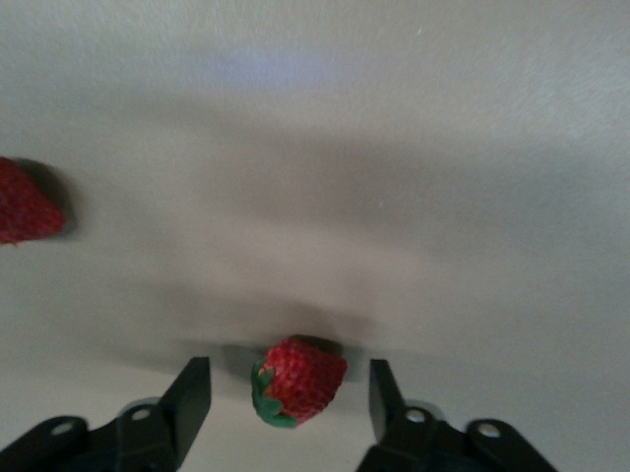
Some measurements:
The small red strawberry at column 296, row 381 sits 14.1 centimetres from the camera.
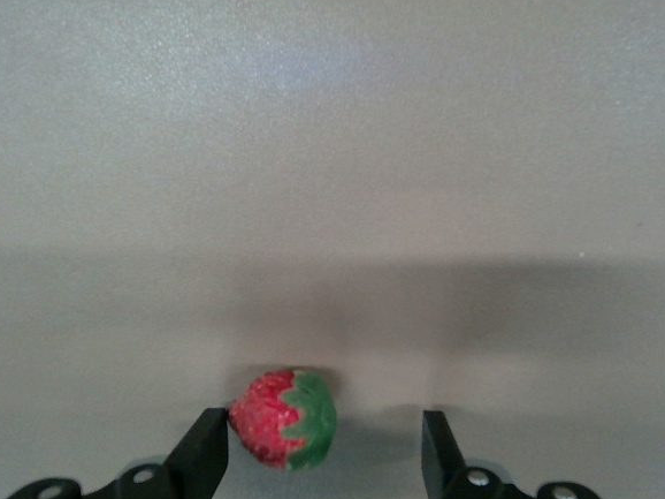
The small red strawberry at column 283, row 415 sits 13.4 centimetres from the camera.
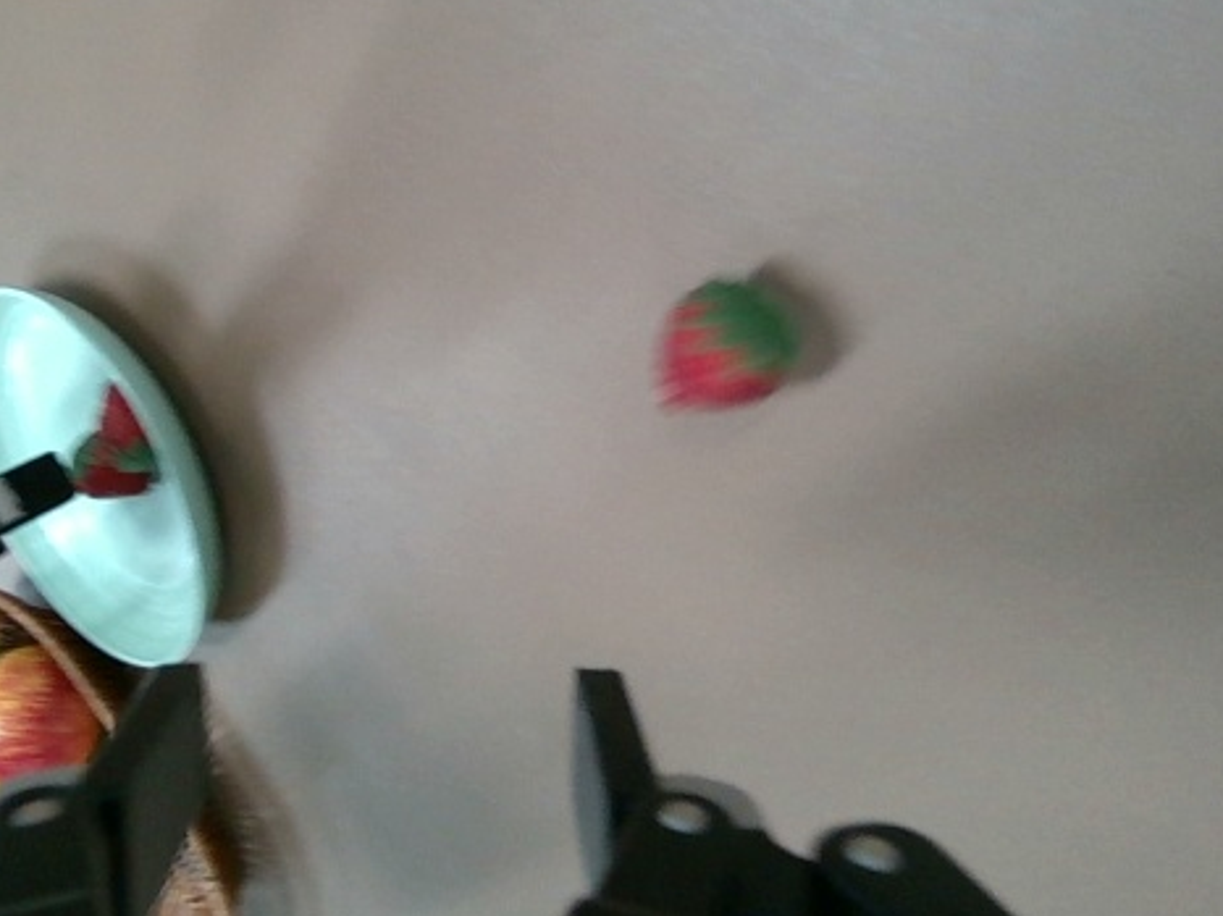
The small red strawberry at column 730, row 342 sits 26.0 centimetres from the camera.
